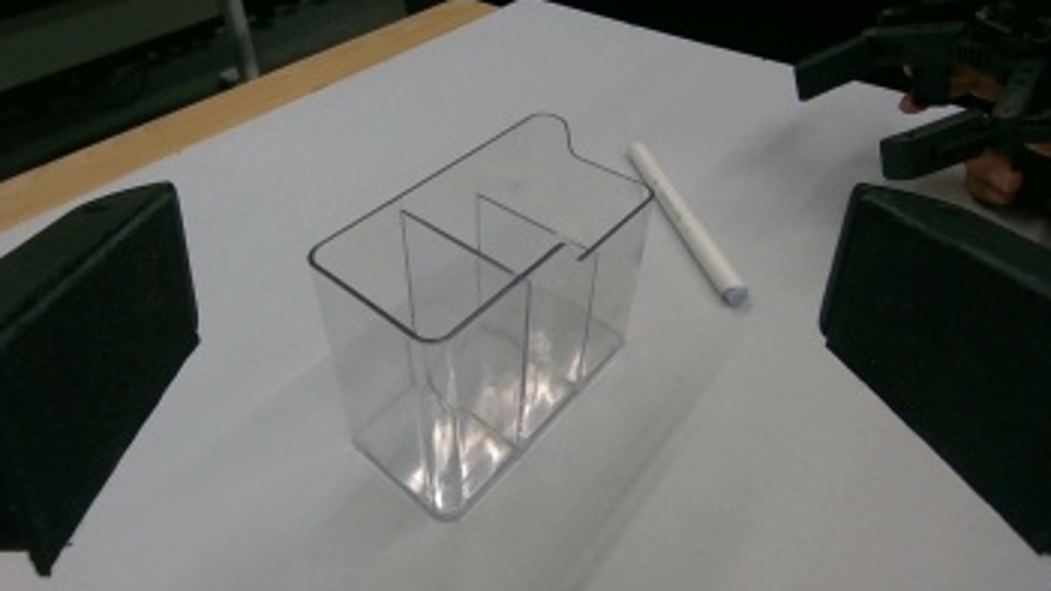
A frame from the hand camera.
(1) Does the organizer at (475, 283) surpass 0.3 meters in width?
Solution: no
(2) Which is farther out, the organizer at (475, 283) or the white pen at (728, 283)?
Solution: The white pen, it's more distant.
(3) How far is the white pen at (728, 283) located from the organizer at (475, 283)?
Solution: They're about 0.161 meters apart.
